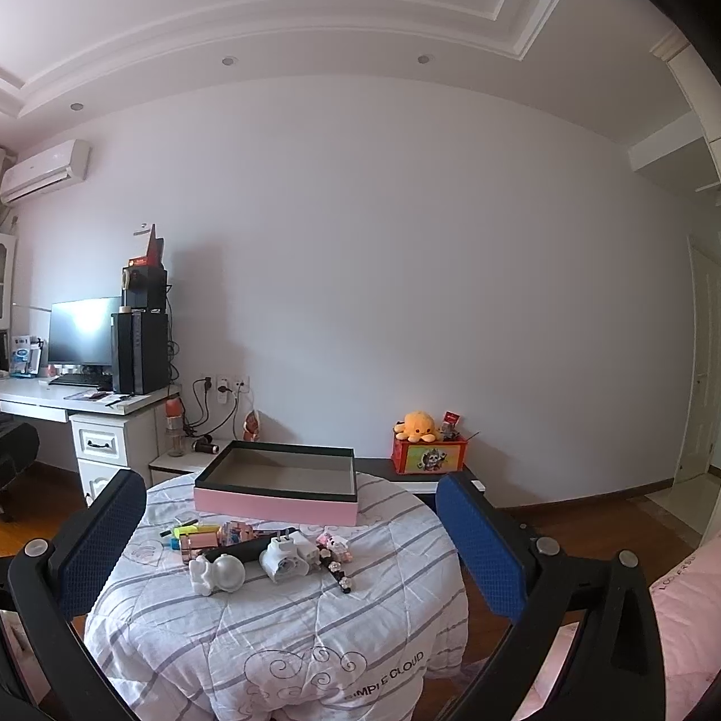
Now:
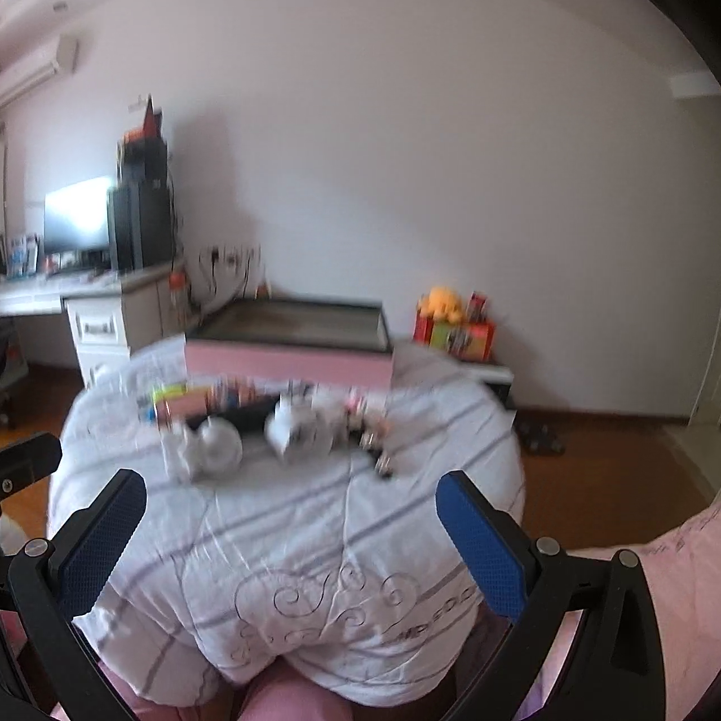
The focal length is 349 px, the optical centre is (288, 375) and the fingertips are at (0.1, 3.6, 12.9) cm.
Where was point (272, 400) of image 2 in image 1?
[265, 539]
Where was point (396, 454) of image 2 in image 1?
[355, 575]
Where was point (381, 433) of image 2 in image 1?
[345, 561]
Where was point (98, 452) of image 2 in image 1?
[133, 570]
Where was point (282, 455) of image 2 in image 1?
[273, 577]
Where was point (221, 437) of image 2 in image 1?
[231, 566]
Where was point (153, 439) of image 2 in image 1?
[177, 564]
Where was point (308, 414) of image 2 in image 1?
[291, 550]
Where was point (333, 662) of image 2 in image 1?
[312, 716]
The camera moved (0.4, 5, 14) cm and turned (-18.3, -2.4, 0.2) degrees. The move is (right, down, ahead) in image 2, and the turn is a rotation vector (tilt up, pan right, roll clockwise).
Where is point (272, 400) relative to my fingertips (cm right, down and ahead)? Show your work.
Same point in image 1: (265, 539)
Lens distortion: too large to triangulate
Depth ≈ 35.3 cm
Right of the camera = (x − centre x) × depth ÷ focal length = (272 − 288) × 35.3 ÷ 349 = -1.6 cm
Down from the camera = (y − centre y) × depth ÷ focal length = (400 − 375) × 35.3 ÷ 349 = 2.5 cm
From the fingertips = (right, down, depth) − fingertips = (-1.6, 2.5, 35.3) − (0.1, 3.6, 12.9) = (-1.7, -1.1, 22.4) cm
Would closing now pinch that exact spot? no
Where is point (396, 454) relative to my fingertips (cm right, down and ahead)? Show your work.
Same point in image 1: (355, 575)
Lens distortion: too large to triangulate
Depth ≈ 31.6 cm
Right of the camera ≈ 10.3 cm
Down from the camera ≈ 7.6 cm
From the fingertips = (right, down, depth) − fingertips = (10.3, 7.6, 31.6) − (0.1, 3.6, 12.9) = (10.2, 4.0, 18.7) cm
Would closing now pinch that exact spot? no
